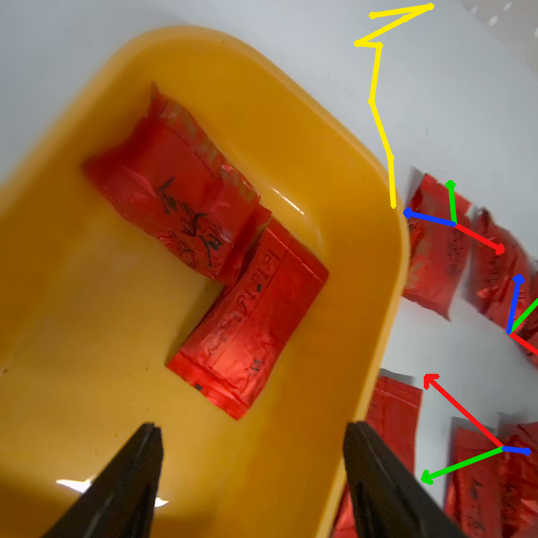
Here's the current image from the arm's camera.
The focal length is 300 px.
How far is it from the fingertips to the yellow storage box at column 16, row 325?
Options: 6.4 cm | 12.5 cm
12.5 cm

